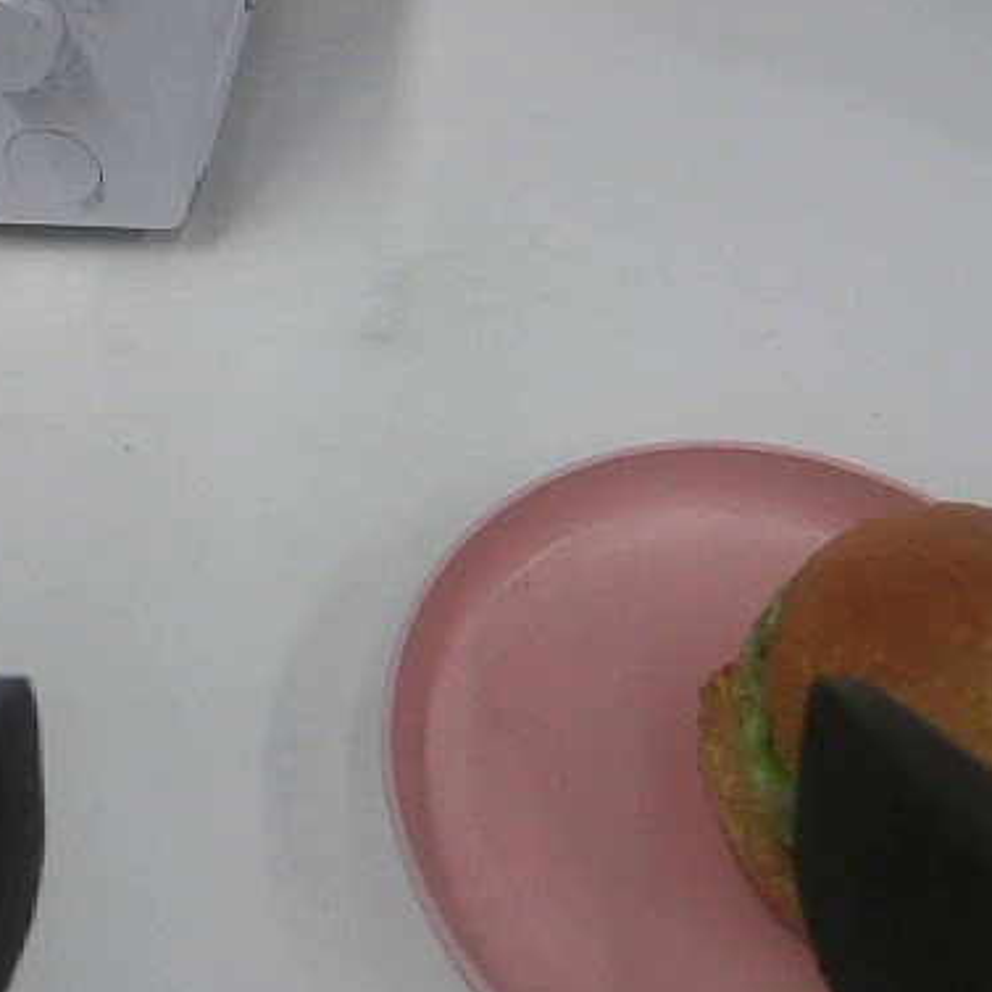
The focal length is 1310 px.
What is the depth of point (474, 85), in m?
0.62
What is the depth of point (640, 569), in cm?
41.9
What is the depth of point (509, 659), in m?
0.40
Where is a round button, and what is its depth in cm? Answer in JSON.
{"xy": [51, 167], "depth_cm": 50.4}
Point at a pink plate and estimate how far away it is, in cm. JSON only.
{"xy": [585, 890], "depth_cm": 35.2}
